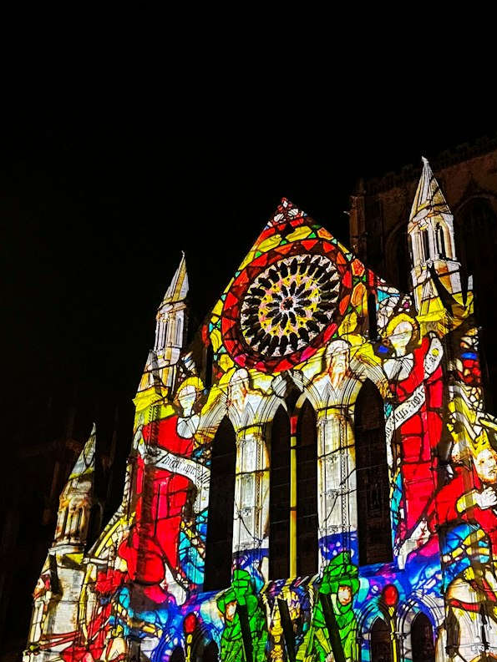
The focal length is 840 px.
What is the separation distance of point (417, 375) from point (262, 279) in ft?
23.8

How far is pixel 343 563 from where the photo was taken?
66.9 ft

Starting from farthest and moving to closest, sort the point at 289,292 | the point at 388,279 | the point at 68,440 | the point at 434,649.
the point at 68,440 > the point at 388,279 > the point at 289,292 > the point at 434,649

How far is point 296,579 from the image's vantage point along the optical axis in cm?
2120

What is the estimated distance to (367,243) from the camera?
3921cm

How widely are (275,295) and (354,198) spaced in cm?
1563

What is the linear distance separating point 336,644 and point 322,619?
0.78m

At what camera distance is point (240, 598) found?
21.2 m

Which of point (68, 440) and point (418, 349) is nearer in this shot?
point (418, 349)

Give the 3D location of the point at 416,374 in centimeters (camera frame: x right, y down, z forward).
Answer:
(445, 115, 2203)

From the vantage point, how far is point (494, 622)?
58.8 ft

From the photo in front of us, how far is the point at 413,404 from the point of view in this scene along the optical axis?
71.0ft

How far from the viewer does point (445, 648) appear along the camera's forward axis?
1796 centimetres

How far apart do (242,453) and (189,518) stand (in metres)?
2.40

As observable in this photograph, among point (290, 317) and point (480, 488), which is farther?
point (290, 317)

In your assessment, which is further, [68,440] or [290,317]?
[68,440]

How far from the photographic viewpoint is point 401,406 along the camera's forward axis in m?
21.8

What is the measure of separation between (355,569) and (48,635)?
9862 millimetres

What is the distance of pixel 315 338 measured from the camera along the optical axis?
2487 cm

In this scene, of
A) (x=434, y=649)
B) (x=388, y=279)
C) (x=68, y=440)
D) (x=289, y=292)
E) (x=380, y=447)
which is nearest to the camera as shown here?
(x=434, y=649)

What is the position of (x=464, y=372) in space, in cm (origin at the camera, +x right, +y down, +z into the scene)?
(563, 109, 2164)

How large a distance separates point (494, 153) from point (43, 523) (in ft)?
93.1

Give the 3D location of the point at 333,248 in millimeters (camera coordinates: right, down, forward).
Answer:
(2685, -2590, 26347)
